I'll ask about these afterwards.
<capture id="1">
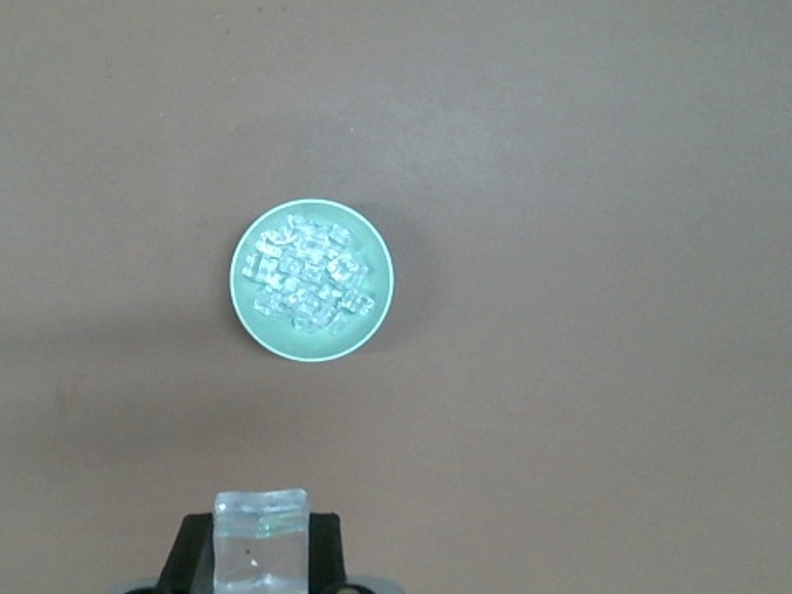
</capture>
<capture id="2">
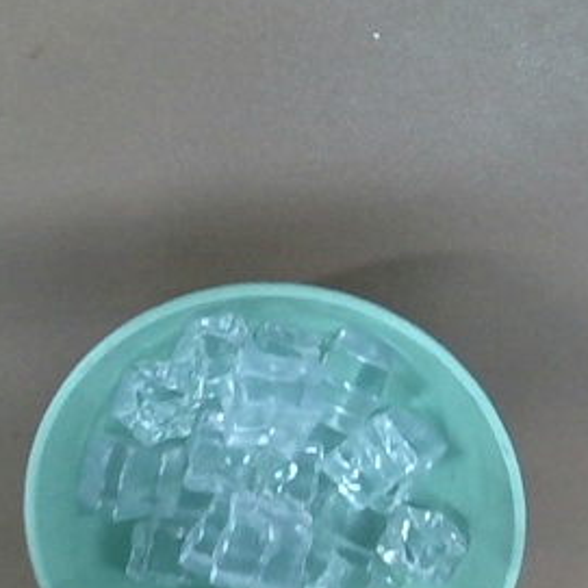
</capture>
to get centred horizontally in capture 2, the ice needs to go left.
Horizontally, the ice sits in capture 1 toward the left.
